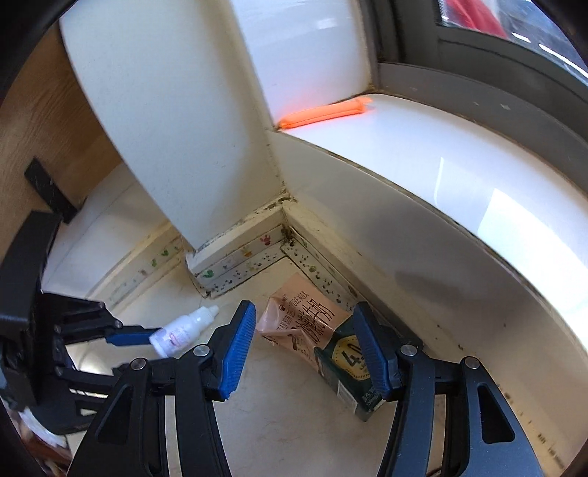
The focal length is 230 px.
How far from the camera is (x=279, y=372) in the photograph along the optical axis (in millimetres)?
156

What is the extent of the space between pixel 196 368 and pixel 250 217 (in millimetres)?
170

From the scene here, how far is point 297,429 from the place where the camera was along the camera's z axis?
125 millimetres

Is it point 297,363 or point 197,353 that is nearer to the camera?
point 197,353

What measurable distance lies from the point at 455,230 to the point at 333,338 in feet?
0.292

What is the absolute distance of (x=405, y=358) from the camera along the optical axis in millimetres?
69

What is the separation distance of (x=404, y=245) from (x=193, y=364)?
0.106 metres

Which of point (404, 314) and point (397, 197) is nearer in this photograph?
point (397, 197)

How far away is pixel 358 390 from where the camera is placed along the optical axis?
103 mm

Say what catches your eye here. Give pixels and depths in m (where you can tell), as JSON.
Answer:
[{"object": "orange strip", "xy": [323, 112]}, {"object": "speckled baseboard", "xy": [235, 270], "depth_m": 0.224}, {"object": "white windowsill", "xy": [423, 147]}, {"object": "wooden panel", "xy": [44, 121]}]

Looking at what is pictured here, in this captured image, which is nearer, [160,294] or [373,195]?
[373,195]

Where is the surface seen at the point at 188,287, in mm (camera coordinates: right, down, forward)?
(-130, 45, 237)

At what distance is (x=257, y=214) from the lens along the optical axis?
21.8cm

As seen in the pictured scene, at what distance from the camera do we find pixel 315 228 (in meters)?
0.182

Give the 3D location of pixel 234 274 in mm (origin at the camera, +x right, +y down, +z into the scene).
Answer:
(-68, 26, 224)

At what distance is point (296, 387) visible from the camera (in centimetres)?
14.6

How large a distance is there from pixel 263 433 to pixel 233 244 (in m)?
0.170

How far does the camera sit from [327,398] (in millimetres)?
135
